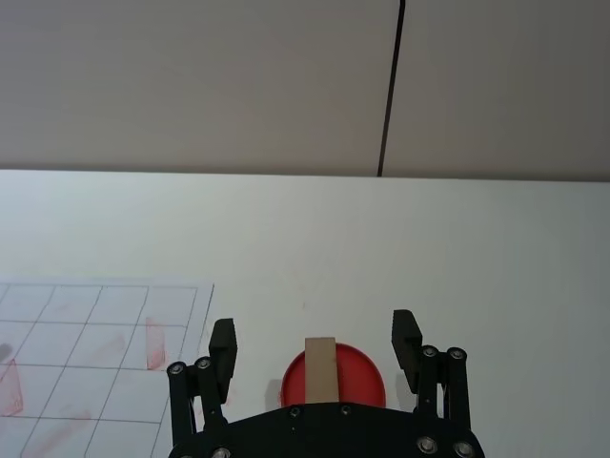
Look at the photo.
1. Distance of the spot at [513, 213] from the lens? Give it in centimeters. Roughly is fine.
37 cm
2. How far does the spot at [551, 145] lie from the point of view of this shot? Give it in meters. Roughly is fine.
0.38 m
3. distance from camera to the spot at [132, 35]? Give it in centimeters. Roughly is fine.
33 cm
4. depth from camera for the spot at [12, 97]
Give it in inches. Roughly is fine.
15 in
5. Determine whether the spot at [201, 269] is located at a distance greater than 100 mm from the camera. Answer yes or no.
Yes
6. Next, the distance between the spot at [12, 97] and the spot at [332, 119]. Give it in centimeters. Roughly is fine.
33 cm
